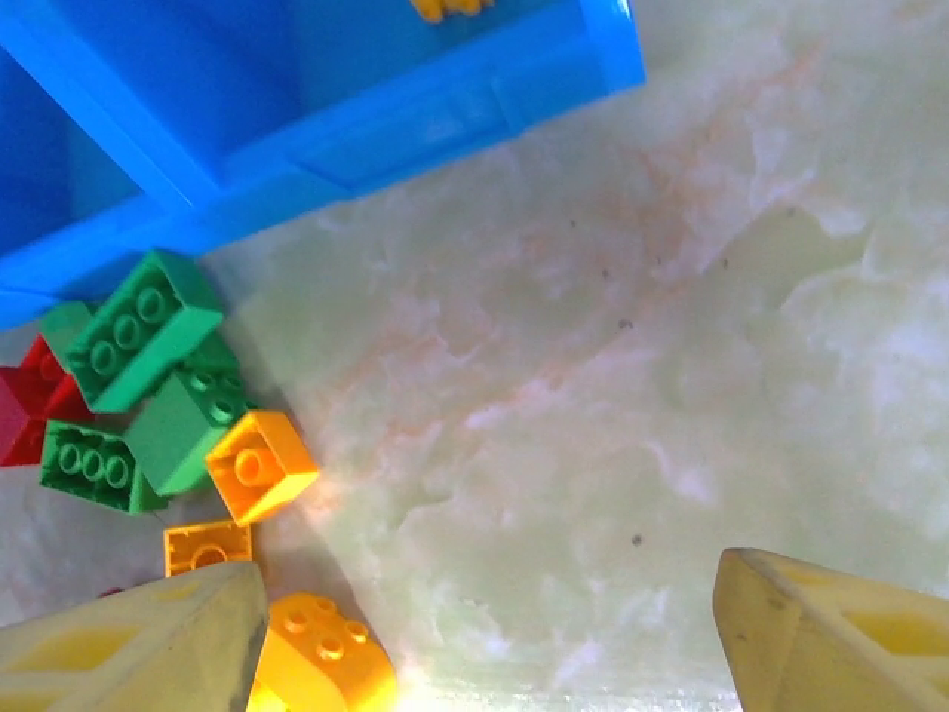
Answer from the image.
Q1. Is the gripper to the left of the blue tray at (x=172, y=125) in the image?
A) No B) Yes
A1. A

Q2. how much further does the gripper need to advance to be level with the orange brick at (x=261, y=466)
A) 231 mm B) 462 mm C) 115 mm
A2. C

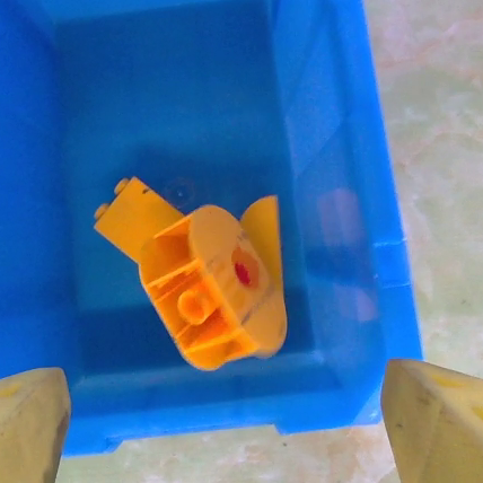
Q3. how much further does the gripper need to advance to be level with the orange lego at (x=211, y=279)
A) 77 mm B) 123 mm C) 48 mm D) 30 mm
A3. A

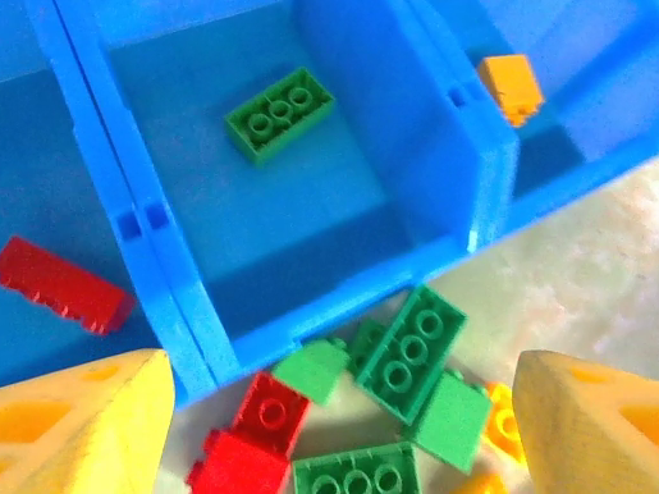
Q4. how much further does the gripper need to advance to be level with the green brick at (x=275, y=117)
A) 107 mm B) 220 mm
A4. B

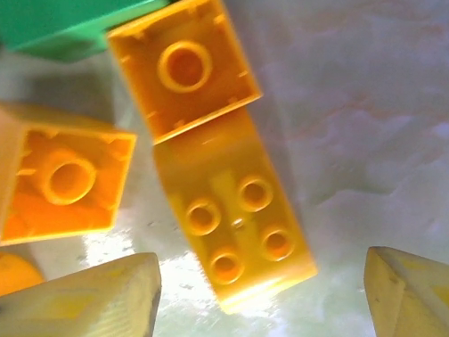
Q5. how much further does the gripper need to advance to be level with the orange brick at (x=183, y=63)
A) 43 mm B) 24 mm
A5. B

